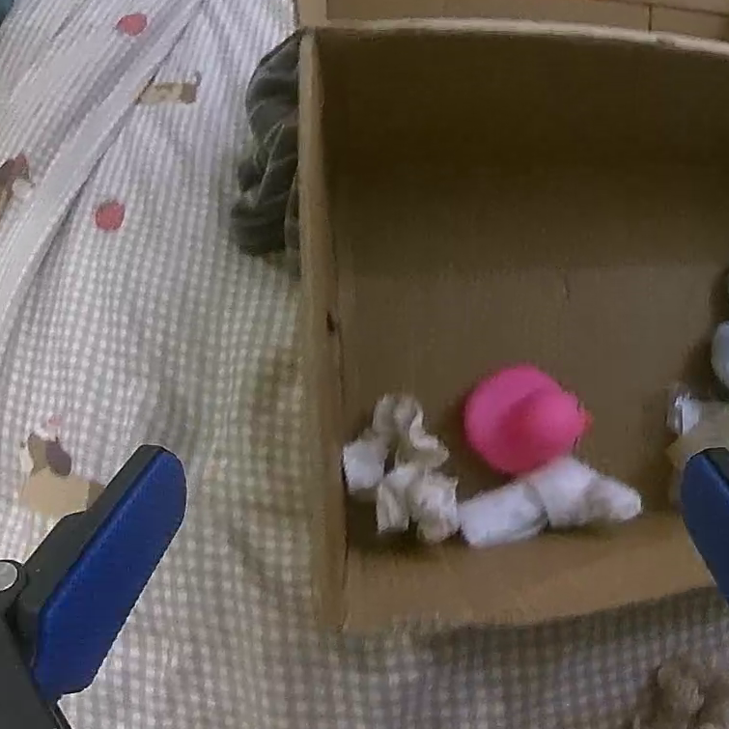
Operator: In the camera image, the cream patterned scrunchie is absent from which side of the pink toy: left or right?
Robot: Right.
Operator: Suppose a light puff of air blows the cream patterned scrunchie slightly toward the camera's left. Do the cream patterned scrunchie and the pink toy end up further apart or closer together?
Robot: Further apart.
